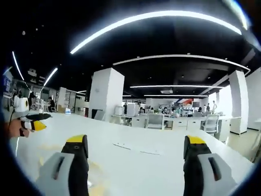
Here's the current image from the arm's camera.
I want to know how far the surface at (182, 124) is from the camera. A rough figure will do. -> ~201cm
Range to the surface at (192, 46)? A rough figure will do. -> ~183cm
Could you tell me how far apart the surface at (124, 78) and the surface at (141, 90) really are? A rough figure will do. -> ~159cm
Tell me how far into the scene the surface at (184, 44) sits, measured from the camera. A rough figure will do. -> ~187cm
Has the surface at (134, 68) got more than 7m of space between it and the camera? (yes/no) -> no
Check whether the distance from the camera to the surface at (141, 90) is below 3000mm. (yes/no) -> no
